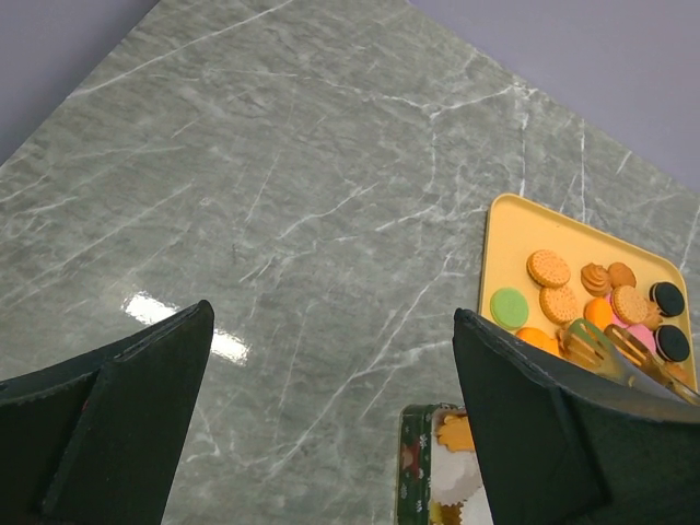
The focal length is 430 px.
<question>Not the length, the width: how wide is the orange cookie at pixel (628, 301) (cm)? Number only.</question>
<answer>4.9</answer>
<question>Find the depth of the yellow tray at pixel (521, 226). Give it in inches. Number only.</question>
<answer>20.2</answer>
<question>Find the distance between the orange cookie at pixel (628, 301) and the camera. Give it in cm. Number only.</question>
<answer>50.9</answer>
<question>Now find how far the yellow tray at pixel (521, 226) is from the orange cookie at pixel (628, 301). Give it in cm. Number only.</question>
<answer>15.6</answer>
